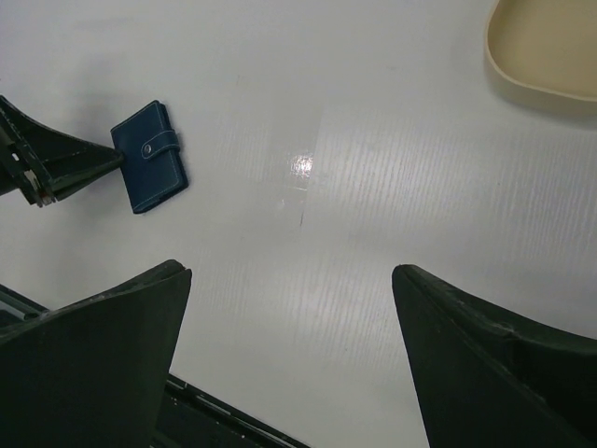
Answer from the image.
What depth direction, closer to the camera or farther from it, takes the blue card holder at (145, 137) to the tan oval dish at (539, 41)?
closer
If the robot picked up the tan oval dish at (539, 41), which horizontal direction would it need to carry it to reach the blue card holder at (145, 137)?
left
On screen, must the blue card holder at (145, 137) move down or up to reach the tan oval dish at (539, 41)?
up
